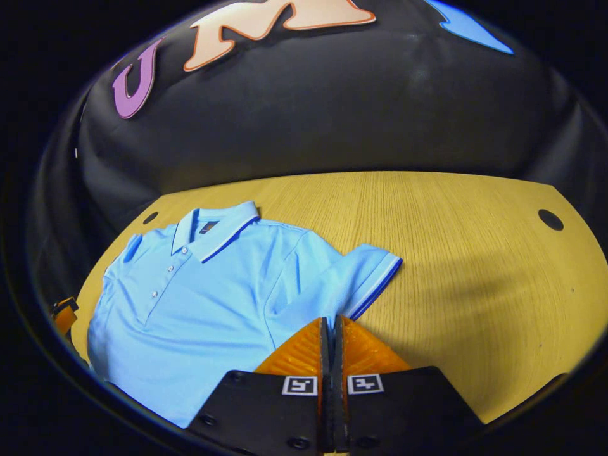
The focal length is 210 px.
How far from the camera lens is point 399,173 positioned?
328 mm

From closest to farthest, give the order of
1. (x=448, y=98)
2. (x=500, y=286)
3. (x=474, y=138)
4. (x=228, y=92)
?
(x=500, y=286) → (x=448, y=98) → (x=474, y=138) → (x=228, y=92)

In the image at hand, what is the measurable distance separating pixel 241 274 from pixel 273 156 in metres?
0.270

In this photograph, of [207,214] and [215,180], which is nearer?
[207,214]

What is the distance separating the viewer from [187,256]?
26.5 centimetres

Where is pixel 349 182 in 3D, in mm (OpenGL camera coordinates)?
(76, 89, -333)

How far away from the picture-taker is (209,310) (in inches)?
7.19

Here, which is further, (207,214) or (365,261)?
(207,214)

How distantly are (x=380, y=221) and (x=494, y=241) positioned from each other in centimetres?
14.8

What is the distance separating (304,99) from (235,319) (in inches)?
14.33

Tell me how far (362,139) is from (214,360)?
398 millimetres

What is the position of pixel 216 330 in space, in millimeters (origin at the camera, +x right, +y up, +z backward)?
(-88, -109, -161)

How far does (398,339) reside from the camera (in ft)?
0.390

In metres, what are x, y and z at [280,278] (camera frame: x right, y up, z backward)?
(-0.025, -0.059, -0.203)

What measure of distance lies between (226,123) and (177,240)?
0.265 meters

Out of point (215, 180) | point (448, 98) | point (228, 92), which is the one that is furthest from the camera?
point (215, 180)

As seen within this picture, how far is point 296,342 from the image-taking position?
0.334 ft

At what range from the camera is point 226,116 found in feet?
1.065

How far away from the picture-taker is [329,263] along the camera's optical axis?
0.197 meters

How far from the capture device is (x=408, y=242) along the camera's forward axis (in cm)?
19.5

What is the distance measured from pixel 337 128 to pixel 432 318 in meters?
0.335

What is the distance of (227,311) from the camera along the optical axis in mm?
179

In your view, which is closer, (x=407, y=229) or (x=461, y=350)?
(x=461, y=350)
